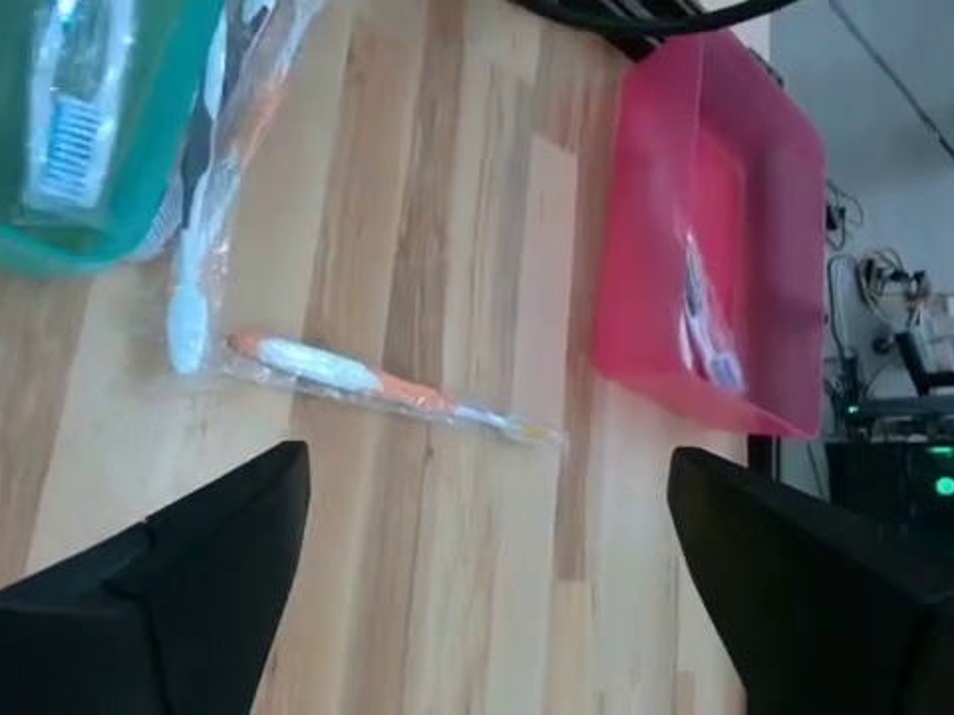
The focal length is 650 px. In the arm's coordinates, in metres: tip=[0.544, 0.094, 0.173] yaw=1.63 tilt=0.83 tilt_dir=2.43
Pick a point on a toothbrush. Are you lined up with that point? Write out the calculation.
Toothbrush: at (301, 360)
Going straight down, the gripper lands at: (174, 477)
Offset right in the image ≈ 0.048 m
Offset up in the image ≈ 0.052 m
Image right, in the arm's axes = (cos(yaw), sin(yaw)) = (cos(1.63), sin(1.63)) = (-0.059, 0.998)
Image up, in the arm's axes = (-sin(yaw), cos(yaw)) = (-0.998, -0.059)
Move = offset right × image right + offset up × image up = 0.048 × (-0.059, 0.998) + 0.052 × (-0.998, -0.059) = (-0.055, 0.045) m
New position = tip + move = (0.544, 0.094) + (-0.055, 0.045) = (0.489, 0.139) m
Distance to move = √((-0.055)² + 0.045²) = 0.071 m
Lined up (within 0.02 m)? 0.071 ≥ 0.02, so no
